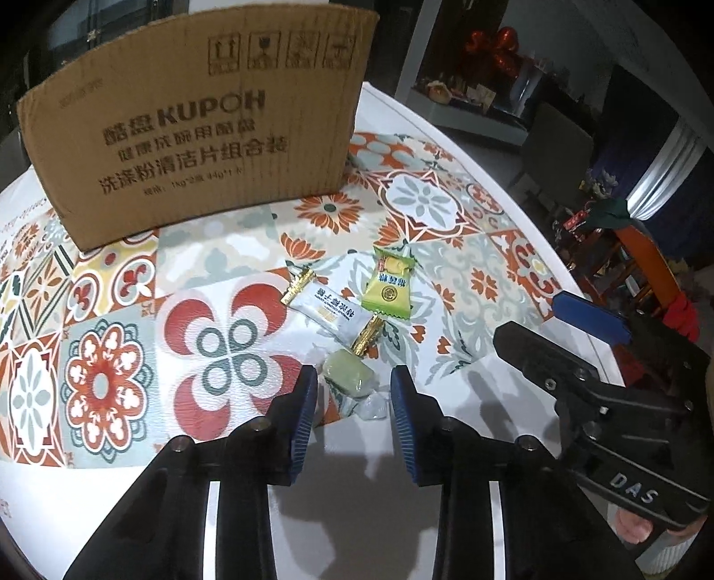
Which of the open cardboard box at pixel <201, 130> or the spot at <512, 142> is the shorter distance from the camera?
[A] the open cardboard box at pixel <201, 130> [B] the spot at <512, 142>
A
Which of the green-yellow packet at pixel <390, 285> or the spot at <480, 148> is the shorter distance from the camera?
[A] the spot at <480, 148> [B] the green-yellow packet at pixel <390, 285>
B
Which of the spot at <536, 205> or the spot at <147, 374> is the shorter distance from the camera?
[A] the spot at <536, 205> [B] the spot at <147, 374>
B
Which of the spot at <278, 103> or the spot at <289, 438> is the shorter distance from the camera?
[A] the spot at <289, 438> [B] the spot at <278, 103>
A
